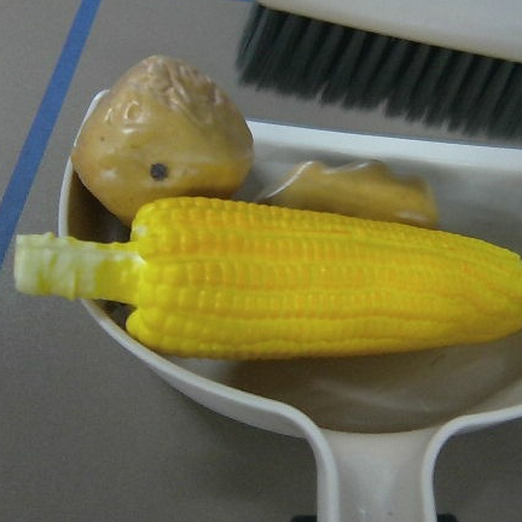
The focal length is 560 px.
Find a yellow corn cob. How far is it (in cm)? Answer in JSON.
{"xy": [231, 279], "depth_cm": 16.6}
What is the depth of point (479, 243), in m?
0.219
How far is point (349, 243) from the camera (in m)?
0.188
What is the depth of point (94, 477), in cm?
20.8
